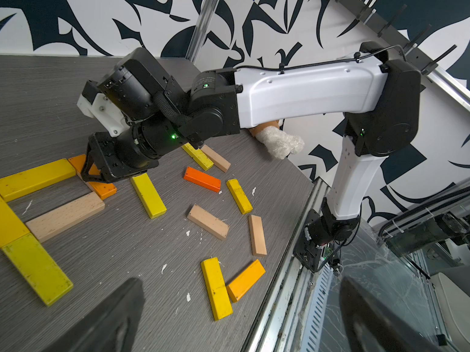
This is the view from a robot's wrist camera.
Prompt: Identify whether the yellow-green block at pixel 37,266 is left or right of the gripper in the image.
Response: Left

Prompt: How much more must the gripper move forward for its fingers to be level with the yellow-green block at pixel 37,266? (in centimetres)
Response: Approx. 11.4 cm

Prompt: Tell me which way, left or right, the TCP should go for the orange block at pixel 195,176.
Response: Left

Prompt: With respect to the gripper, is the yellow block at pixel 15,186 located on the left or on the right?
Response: Left

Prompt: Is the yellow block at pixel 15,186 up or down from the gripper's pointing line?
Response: Down

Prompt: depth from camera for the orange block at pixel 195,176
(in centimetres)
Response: Approx. 47.6 cm

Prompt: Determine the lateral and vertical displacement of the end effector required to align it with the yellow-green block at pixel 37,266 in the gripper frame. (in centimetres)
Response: Left: 24.5 cm; down: 11.9 cm

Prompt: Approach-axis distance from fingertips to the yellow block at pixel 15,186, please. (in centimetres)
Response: Approx. 18.8 cm

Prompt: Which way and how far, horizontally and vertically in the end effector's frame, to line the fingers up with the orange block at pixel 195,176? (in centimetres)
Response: Left: 9.4 cm; down: 12.9 cm

